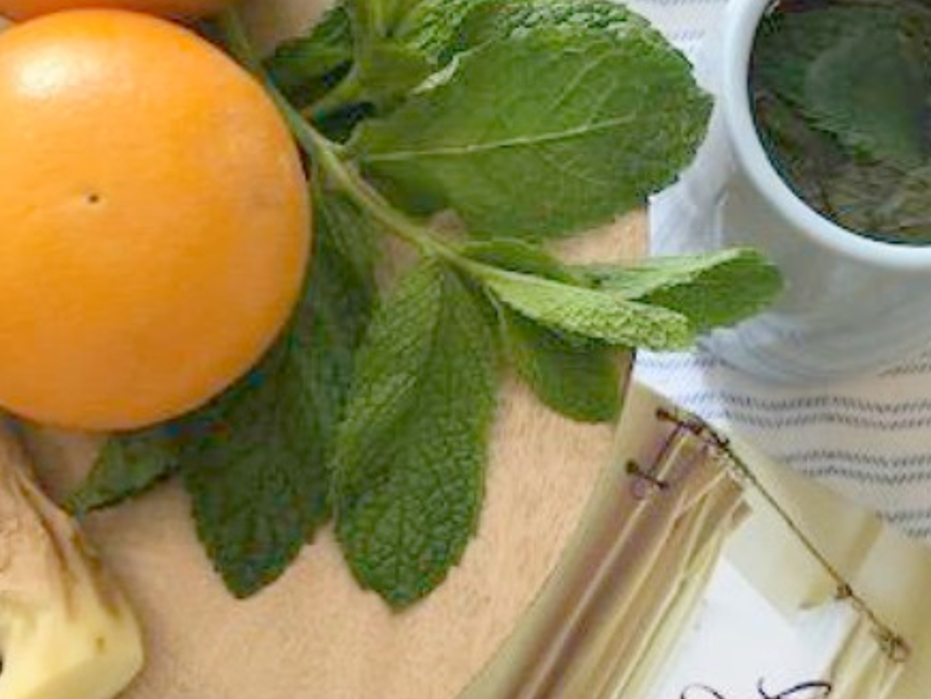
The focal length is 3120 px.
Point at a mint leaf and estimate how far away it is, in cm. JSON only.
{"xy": [282, 417], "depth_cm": 58.5}
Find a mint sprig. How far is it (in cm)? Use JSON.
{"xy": [436, 240], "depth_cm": 58.7}
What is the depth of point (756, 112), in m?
0.653
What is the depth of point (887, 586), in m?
0.703
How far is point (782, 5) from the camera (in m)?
0.658
